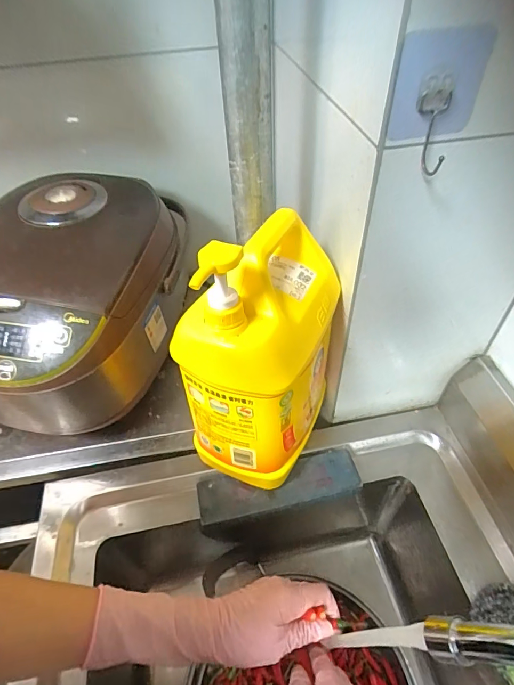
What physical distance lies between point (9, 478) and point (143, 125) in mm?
647

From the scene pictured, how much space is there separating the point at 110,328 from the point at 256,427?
191mm

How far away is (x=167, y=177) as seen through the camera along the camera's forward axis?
0.913 metres

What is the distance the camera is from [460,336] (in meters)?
0.487

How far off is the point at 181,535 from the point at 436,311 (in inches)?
18.35

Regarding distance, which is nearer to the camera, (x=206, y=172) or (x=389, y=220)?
(x=389, y=220)

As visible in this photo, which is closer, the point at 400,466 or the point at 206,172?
the point at 400,466

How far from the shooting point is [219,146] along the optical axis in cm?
88.0

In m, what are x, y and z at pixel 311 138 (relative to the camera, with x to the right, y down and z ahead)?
(0.065, -0.245, 0.479)

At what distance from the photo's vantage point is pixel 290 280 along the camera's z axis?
0.393 m

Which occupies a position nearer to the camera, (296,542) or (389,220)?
(389,220)

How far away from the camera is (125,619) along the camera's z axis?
0.314 m

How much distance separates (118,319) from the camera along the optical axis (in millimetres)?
440

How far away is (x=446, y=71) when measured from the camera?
0.874ft

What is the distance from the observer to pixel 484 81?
27.8 centimetres

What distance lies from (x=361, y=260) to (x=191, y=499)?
365mm

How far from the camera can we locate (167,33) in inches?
19.24

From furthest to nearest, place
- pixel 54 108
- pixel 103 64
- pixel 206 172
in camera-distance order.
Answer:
pixel 206 172
pixel 54 108
pixel 103 64

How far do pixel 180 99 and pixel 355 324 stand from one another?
0.536m

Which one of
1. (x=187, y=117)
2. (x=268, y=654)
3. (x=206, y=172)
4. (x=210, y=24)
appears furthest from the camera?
(x=206, y=172)

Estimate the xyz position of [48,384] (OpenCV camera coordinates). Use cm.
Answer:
(-21.8, 4.4, 41.6)

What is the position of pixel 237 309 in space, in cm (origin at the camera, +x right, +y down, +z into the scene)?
(-1.6, -2.7, 31.9)

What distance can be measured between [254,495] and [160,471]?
5.39 inches
